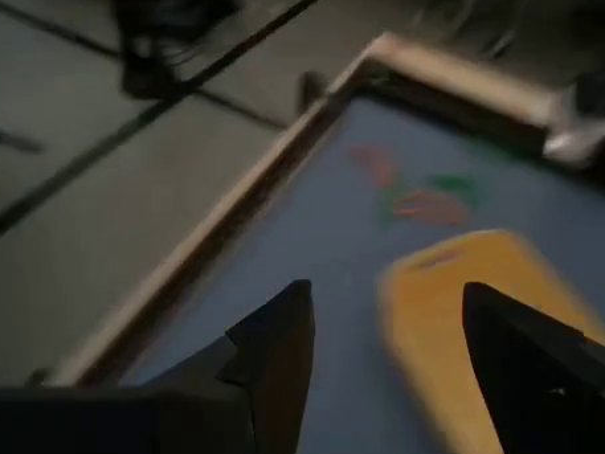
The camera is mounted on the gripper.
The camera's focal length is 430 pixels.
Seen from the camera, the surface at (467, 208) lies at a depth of 0.491 m.
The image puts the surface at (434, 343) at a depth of 0.384 m.
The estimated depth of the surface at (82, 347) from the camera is 0.371 m.
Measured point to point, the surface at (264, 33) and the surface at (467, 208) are 2.151 m apart.
